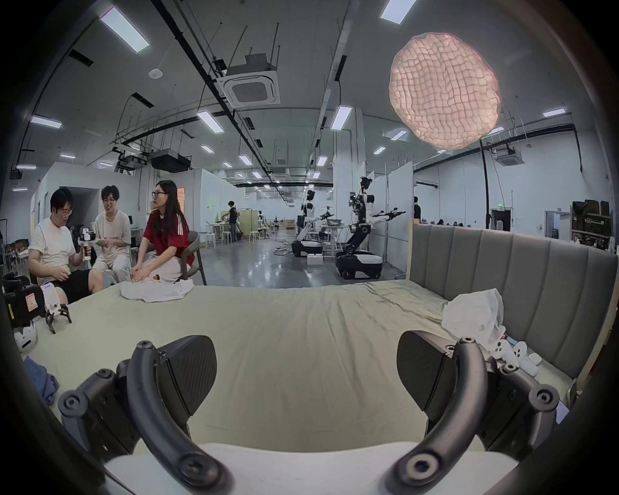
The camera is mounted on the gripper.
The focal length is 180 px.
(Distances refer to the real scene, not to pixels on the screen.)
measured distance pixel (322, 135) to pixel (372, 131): 1.88m
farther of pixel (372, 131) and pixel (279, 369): pixel (372, 131)
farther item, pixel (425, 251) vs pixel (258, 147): pixel (258, 147)
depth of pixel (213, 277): 2.72m
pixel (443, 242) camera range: 0.74m
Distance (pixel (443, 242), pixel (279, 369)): 0.87m
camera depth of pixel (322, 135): 6.04m
